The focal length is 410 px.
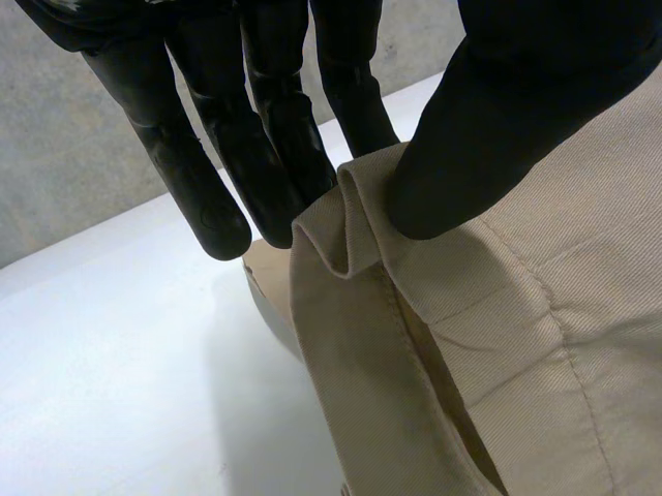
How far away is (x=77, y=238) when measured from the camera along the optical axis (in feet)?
2.09

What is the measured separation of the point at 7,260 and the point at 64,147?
0.20 meters

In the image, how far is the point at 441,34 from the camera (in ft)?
2.52

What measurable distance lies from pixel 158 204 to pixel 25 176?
0.19 m

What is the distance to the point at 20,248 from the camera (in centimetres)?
63.4

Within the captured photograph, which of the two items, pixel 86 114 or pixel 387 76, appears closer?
pixel 86 114

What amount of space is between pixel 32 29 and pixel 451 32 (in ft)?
2.25

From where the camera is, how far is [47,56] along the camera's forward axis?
55.9cm

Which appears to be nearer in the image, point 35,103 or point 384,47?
point 35,103

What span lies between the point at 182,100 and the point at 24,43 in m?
0.21

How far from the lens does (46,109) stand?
22.87 inches

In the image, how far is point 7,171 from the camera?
0.59m

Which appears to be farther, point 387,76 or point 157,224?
point 387,76

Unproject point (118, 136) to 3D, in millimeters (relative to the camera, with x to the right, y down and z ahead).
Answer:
(-333, -179, 629)

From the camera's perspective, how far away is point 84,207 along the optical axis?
2.125 feet

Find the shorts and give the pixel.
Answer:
(538, 341)

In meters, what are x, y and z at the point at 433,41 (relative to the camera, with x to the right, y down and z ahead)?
(0.194, -0.400, 0.768)

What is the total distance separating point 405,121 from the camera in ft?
2.10
